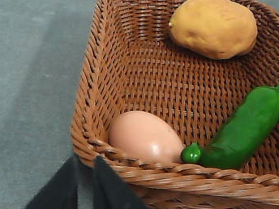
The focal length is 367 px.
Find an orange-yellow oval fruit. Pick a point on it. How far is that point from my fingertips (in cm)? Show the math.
Where the fingertips would meet: pixel (88, 168), depth ~ 12.3 cm
Orange-yellow oval fruit: pixel (213, 27), depth ~ 36.6 cm
Ahead = object depth - fingertip depth = 36.6 - 12.3 = 24.3 cm
Right of the fingertips ~ 12.6 cm
Down from the fingertips ~ -8.2 cm
Total distance = sqrt(ahead**2 + right**2 + down**2) = sqrt(24.3**2 + 12.6**2 + (-8.2)**2) = 28.6 cm
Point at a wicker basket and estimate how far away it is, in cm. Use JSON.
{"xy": [100, 59], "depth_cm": 29.8}
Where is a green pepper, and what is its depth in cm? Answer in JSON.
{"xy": [242, 128], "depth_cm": 26.8}
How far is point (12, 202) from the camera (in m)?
0.244
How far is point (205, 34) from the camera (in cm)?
36.9
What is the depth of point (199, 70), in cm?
38.7
